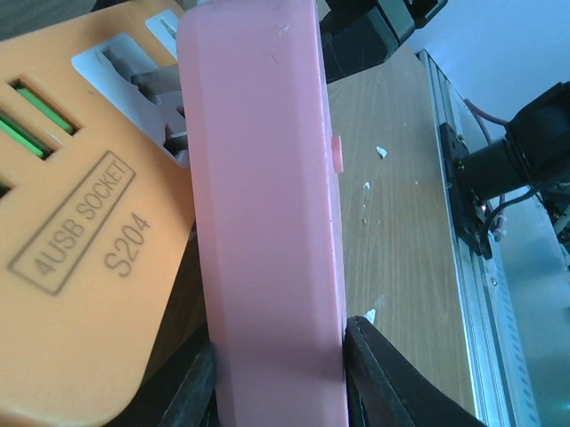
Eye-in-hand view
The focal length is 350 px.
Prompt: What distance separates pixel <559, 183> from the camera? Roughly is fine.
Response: 37 centimetres

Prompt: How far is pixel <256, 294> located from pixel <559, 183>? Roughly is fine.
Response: 42 centimetres

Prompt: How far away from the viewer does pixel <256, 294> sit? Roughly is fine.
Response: 8 centimetres

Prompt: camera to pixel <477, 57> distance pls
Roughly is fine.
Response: 62 centimetres

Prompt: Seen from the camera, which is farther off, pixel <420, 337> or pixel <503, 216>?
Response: Pixel <503, 216>

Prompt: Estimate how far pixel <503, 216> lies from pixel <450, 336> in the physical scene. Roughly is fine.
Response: 31 centimetres

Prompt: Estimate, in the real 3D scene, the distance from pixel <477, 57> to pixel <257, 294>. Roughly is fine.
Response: 72 centimetres

